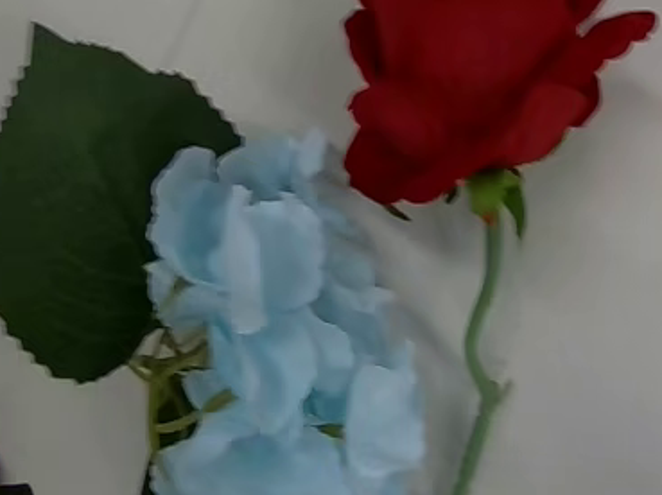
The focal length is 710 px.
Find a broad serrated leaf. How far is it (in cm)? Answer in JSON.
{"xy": [72, 173], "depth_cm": 19.9}
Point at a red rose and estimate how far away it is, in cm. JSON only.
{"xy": [452, 65], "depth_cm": 18.0}
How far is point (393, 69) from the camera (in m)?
0.191
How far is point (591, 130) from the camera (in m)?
0.231
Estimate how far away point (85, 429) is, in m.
0.304
